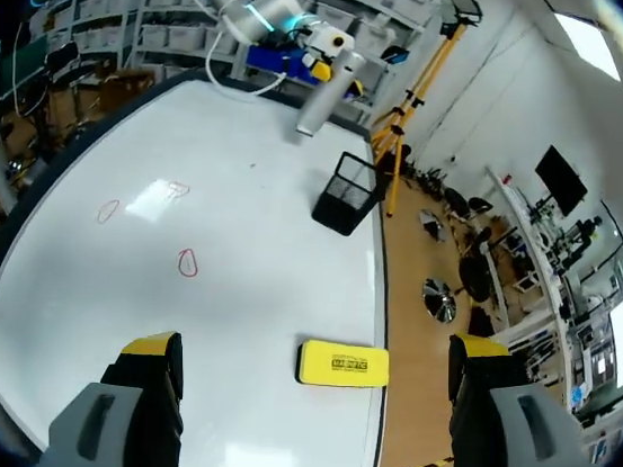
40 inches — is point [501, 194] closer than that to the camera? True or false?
false
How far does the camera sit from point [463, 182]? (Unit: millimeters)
2634 millimeters
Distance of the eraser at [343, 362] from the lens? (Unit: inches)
9.1 inches
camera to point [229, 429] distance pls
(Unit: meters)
0.168 meters
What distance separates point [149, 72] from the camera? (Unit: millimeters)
1419 millimeters
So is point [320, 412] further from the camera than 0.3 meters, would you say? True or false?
false
